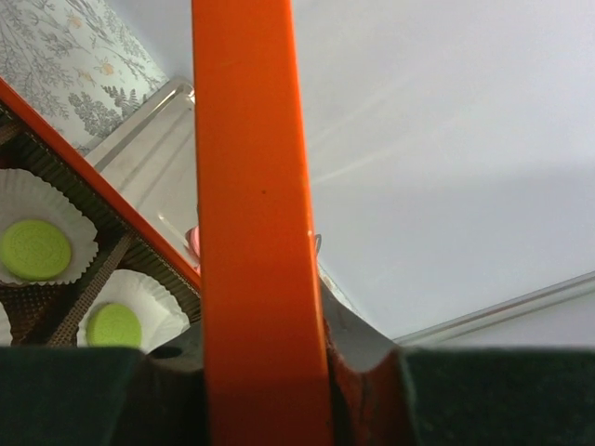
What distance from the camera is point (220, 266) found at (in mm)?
70

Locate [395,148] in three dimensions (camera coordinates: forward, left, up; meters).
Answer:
(0.625, -0.150, 0.115)

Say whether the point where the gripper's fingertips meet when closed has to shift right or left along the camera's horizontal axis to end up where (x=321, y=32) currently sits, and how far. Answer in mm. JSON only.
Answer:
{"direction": "right", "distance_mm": 37}

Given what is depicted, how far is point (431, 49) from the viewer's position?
0.540 meters

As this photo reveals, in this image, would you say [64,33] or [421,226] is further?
[421,226]

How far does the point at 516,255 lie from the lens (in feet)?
2.397

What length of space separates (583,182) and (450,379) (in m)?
0.753

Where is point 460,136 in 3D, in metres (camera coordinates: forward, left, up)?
(0.607, -0.243, 0.129)

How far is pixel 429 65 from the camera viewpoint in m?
0.552

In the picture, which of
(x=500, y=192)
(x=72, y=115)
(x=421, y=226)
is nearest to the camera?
(x=72, y=115)

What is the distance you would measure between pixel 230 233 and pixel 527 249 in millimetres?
776

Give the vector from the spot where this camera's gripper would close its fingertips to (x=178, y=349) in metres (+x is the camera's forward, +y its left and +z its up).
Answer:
(-0.074, 0.017, -0.004)

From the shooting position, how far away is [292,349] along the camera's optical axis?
67mm

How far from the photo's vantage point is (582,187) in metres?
0.646

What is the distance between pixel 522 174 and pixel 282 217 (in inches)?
26.45

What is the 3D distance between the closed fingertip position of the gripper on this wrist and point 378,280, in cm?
66.4

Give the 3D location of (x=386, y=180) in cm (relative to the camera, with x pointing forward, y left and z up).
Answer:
(66.0, -14.4, 6.9)

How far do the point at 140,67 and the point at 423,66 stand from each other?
0.375 m

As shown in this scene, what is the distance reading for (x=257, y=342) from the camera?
2.63 inches

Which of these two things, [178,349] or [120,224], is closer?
[178,349]

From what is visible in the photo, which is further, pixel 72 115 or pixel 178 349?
pixel 72 115

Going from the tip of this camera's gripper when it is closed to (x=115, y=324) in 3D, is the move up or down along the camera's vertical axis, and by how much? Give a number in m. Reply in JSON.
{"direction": "down", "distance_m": 0.056}

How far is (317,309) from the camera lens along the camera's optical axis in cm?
6.9

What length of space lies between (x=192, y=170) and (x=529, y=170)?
50.9 centimetres

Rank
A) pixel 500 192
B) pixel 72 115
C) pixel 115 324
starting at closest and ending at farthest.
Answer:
pixel 115 324 < pixel 72 115 < pixel 500 192

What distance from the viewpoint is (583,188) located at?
0.647 m

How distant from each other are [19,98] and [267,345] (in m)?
0.279
